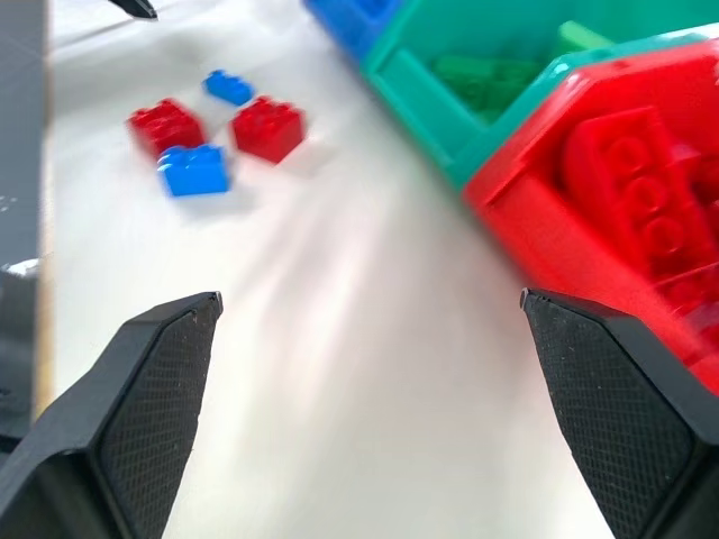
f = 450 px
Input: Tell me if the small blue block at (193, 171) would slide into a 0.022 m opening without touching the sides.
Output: no
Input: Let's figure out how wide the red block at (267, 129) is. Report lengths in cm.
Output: My estimate is 3.9 cm.
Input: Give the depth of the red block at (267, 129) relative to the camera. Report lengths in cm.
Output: The red block at (267, 129) sits about 24.4 cm away.
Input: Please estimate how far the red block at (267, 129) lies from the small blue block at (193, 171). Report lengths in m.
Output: Roughly 0.047 m in a straight line.
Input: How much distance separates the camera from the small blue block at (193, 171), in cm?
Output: Roughly 22.5 cm from the viewpoint.
